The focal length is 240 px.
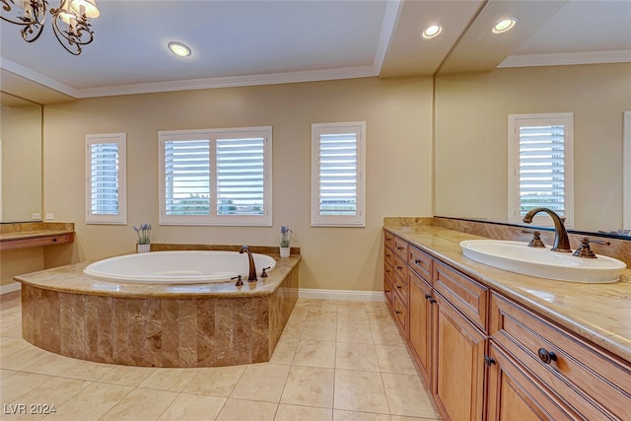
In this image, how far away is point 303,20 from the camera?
7.00ft

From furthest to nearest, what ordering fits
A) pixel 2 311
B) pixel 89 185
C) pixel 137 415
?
pixel 89 185, pixel 2 311, pixel 137 415

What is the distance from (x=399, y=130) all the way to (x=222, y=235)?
258 cm

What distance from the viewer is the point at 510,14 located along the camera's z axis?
5.80 feet

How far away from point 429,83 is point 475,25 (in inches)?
32.2

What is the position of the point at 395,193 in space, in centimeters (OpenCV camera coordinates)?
(96, -20, 287)

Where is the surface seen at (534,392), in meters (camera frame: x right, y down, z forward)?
(0.60, 0.50, 0.65)

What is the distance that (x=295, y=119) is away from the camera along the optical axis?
2.99 metres

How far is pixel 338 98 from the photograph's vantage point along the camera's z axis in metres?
2.93

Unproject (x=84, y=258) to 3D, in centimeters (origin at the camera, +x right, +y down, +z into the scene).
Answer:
(-328, 69, 341)

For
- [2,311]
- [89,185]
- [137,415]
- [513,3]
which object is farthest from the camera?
[89,185]

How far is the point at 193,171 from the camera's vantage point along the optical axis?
3.18 meters

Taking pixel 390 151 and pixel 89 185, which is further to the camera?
pixel 89 185

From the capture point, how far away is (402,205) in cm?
287

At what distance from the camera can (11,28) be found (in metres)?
2.21

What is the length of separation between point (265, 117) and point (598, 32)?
9.07ft

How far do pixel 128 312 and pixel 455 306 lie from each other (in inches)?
82.3

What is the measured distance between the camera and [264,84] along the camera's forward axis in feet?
9.92

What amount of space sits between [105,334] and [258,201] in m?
1.85

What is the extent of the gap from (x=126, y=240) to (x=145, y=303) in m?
2.15

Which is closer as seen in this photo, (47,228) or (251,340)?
(251,340)

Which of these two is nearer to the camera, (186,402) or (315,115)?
(186,402)

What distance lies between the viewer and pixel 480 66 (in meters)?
2.19
